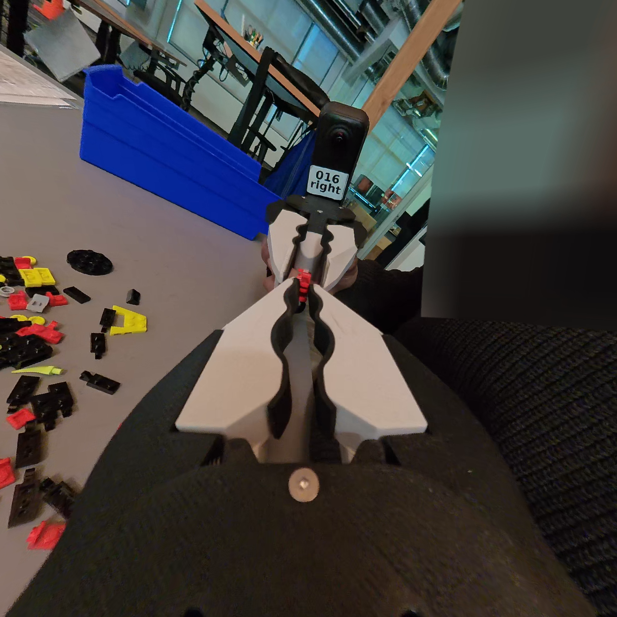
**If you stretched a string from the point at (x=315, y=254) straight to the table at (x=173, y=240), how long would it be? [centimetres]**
Close to 22.4 cm.

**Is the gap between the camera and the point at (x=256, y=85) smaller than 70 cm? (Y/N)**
N

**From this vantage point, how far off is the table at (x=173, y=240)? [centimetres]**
Roughly 34.6 cm.

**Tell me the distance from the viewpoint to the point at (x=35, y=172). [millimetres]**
280 mm or so.

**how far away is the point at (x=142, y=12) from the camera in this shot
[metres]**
Around 4.571 m.

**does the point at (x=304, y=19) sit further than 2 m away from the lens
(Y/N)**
Y

